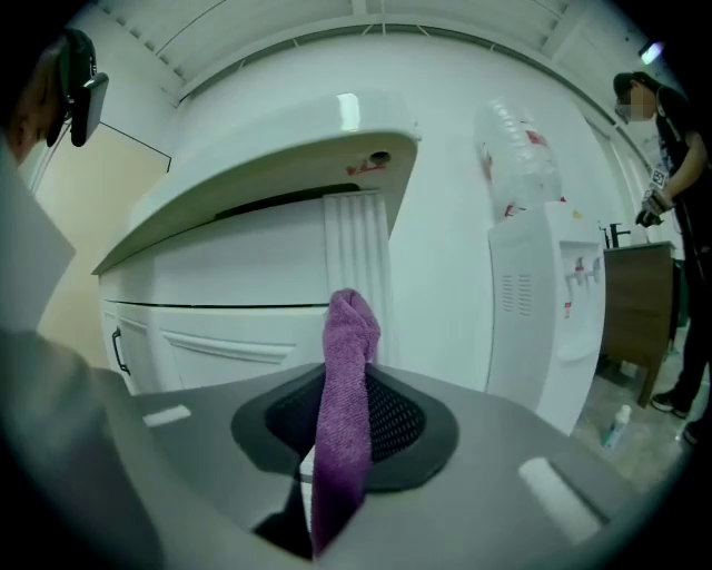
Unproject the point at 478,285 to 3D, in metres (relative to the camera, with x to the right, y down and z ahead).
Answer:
(0.462, 0.013, 0.557)

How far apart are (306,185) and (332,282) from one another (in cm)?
7.8

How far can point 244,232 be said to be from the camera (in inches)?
5.28

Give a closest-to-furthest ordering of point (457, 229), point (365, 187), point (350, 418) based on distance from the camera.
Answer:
point (350, 418) < point (365, 187) < point (457, 229)

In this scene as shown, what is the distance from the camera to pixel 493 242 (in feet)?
1.73

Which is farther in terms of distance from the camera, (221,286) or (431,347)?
(431,347)

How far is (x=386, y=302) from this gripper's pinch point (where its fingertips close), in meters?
0.05

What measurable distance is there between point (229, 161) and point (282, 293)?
0.364ft

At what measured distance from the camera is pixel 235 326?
5.25 inches

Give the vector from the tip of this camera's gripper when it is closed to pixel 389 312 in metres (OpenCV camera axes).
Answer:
(0.032, -0.030, 0.020)

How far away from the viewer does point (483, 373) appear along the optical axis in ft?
1.82

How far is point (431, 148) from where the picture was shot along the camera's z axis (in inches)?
22.39

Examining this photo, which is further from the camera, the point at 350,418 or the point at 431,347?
the point at 431,347

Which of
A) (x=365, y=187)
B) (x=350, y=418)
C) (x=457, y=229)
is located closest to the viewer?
(x=350, y=418)

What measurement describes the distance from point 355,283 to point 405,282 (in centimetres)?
49.8

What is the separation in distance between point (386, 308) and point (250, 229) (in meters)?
0.14

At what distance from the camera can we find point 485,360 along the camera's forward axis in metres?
0.55

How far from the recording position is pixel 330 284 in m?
0.13

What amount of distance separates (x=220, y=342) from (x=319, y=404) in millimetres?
121

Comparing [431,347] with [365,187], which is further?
[431,347]

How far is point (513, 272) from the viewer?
1.438 ft

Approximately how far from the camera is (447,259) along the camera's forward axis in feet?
1.88

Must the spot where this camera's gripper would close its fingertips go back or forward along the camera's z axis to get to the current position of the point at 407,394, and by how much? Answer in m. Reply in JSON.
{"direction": "back", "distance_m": 0.039}

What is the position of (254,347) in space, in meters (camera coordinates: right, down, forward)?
(-0.092, 0.059, 0.131)

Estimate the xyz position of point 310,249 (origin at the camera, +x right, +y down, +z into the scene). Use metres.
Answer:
(-0.037, -0.026, 0.130)

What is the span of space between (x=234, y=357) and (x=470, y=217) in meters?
0.77

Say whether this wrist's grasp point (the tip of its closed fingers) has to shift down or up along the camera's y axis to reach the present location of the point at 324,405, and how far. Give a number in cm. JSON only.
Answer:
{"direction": "down", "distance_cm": 2.1}
